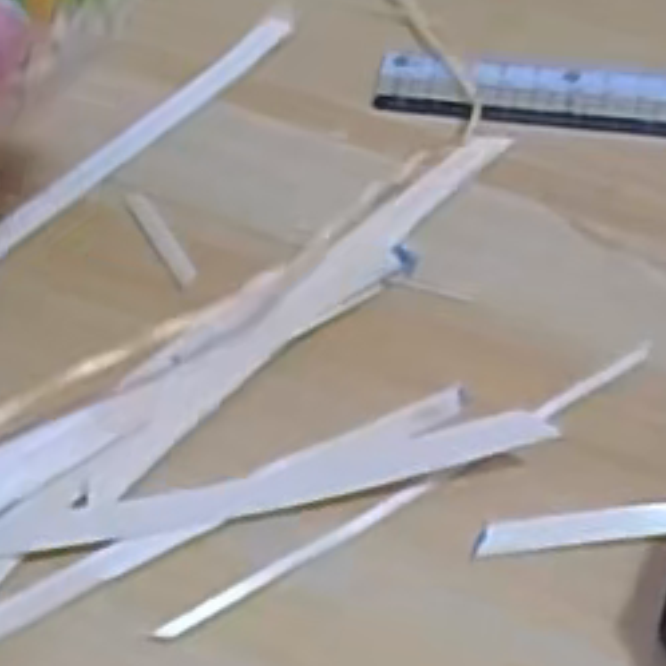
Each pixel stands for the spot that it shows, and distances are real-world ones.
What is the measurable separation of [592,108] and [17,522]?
8.44 inches

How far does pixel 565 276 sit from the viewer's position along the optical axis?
403mm

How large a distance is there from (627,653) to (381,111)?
0.20 meters

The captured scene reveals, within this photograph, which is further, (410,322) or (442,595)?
(410,322)

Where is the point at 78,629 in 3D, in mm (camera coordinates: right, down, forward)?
(-53, 62, 320)

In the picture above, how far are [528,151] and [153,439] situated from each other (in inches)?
5.80

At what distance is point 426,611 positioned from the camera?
0.33 meters

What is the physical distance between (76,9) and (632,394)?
0.510ft

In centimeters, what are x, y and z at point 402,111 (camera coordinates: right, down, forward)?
(2.0, -6.3, 45.7)

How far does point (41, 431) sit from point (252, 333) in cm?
6.0

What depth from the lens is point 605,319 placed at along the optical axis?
39.2cm

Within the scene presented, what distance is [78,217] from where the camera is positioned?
1.378 feet

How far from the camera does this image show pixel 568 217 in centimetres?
42.0

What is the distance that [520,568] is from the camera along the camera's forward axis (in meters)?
0.33

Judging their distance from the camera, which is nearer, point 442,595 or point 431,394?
point 442,595

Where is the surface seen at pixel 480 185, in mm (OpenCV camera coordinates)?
(39, -39, 427)

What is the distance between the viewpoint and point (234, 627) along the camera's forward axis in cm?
32.1

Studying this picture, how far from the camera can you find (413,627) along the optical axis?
321 millimetres

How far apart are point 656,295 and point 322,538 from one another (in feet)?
0.38

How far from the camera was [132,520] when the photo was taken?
33.9 centimetres
